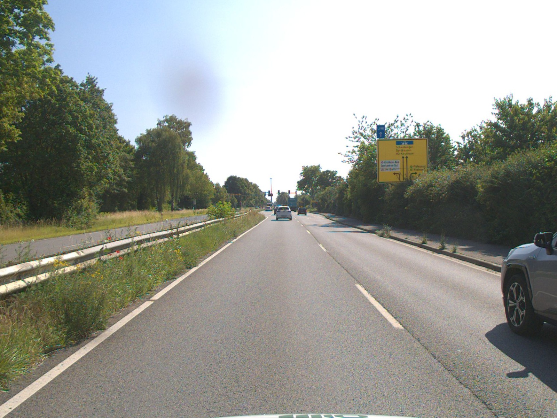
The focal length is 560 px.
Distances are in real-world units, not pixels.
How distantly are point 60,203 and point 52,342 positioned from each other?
140ft

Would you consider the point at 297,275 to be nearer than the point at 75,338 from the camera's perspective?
No

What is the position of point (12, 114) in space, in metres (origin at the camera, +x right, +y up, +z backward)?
(-13.07, 4.42, -27.98)

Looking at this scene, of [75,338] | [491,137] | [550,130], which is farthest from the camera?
[491,137]

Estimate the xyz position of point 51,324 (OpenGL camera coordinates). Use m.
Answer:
(-2.45, -1.18, -6.14)

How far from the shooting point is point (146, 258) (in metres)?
10.9

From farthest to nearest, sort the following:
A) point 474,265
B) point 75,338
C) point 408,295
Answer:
point 474,265, point 408,295, point 75,338

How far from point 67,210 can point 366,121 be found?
2755 centimetres

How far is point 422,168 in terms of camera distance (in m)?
39.7

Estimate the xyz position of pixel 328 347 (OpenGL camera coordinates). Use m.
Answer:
(0.54, -1.43, -6.09)

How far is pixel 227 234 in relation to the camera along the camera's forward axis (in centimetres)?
2392

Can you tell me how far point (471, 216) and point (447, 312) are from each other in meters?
16.5

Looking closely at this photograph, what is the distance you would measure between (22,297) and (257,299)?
369cm

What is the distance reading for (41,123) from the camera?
41.7 m

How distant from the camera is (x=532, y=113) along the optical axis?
27188 mm

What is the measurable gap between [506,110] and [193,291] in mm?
22864

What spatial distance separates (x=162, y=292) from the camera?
9904 millimetres

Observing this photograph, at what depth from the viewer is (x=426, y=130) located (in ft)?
150

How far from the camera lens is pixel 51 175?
146ft

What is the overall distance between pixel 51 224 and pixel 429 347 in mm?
41472

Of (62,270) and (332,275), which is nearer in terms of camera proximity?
(62,270)

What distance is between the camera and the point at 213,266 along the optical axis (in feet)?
46.3

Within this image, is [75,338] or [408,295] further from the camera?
[408,295]
